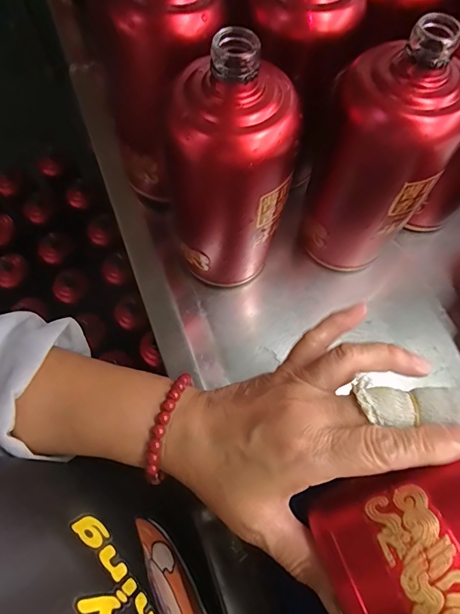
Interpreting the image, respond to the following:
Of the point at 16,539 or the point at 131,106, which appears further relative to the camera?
the point at 131,106

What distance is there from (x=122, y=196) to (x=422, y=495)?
0.335 metres

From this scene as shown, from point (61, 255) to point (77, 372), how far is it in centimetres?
65.3

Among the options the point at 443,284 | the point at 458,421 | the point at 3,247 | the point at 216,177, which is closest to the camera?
the point at 458,421

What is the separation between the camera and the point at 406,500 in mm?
192

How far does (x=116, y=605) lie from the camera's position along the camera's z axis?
185 mm

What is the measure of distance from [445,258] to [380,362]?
0.709 ft

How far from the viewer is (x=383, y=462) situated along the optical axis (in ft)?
0.637

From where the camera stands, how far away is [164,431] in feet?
0.773

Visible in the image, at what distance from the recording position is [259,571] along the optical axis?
0.263 m

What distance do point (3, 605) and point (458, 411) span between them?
21.3 cm

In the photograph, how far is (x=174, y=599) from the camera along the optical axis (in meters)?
0.283

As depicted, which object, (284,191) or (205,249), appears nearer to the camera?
(284,191)

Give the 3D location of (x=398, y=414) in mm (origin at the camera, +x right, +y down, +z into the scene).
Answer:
(84, 54, 207)

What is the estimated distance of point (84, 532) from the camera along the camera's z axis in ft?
0.692

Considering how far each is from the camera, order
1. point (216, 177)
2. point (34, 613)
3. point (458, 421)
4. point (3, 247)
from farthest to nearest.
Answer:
1. point (3, 247)
2. point (216, 177)
3. point (458, 421)
4. point (34, 613)

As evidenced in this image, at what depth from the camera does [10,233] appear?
897mm

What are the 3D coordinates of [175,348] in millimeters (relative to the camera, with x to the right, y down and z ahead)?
(-43, 33, 330)

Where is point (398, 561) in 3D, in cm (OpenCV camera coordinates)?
(7.3, 11.1, 18.0)

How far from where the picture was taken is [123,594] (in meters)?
0.195

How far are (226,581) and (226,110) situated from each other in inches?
11.19

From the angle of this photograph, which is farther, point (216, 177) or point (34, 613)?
point (216, 177)

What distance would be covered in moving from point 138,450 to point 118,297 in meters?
0.589
